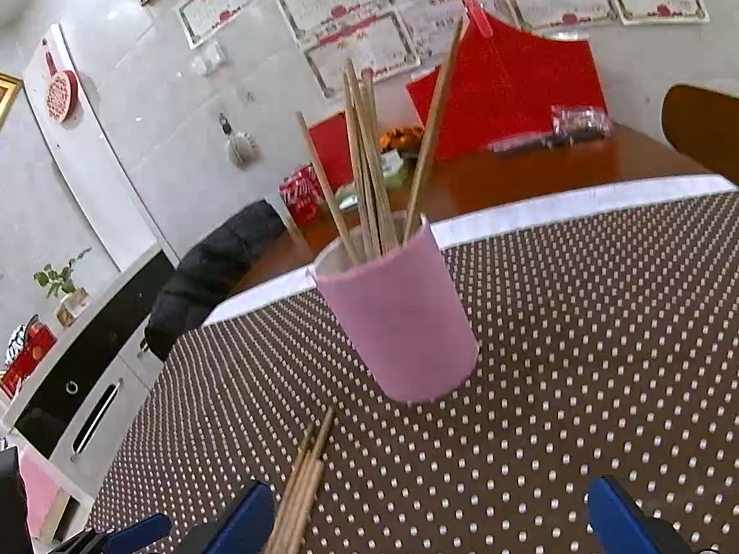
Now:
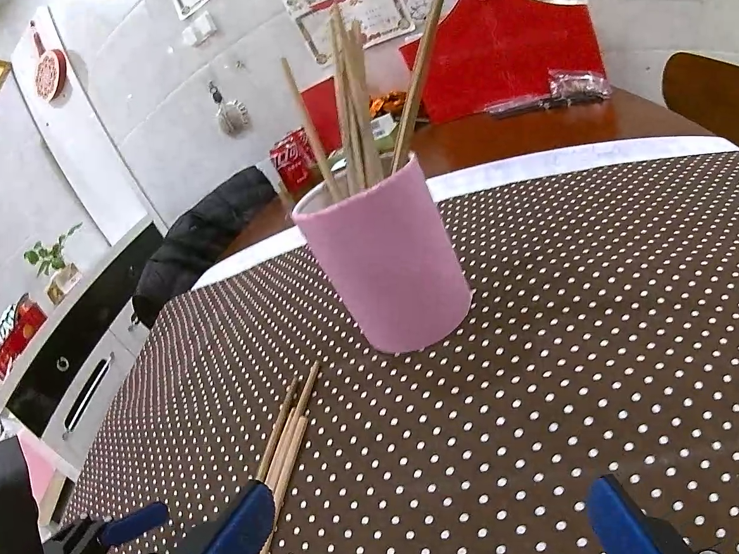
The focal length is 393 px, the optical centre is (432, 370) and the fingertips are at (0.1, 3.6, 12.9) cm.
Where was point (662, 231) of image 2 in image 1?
[658, 280]
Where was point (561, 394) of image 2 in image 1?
[560, 445]
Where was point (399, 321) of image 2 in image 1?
[410, 374]
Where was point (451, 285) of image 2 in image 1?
[460, 341]
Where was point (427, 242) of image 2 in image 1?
[436, 301]
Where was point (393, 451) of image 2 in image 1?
[407, 495]
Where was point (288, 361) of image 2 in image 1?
[304, 405]
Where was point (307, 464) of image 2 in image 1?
[326, 506]
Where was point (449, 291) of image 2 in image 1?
[457, 346]
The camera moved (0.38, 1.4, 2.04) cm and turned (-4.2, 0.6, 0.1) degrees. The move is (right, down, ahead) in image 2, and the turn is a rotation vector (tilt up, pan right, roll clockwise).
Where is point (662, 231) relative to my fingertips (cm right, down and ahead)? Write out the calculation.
Same point in image 1: (658, 280)
Lens distortion: too large to triangulate
Estimated depth ≈ 24.4 cm
Right of the camera ≈ 17.3 cm
Down from the camera ≈ -10.5 cm
From the fingertips = (right, down, depth) - fingertips = (17.3, -10.5, 24.4) - (0.1, 3.6, 12.9) = (17.2, -14.1, 11.5) cm
Between the fingers? no
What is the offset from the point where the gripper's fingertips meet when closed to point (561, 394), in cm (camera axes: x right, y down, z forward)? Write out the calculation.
Same point in image 1: (560, 445)
Lens distortion: too large to triangulate
Estimated depth ≈ 19.1 cm
Right of the camera ≈ 6.5 cm
Down from the camera ≈ 1.2 cm
From the fingertips = (right, down, depth) - fingertips = (6.5, 1.2, 19.1) - (0.1, 3.6, 12.9) = (6.4, -2.4, 6.2) cm
Between the fingers? no
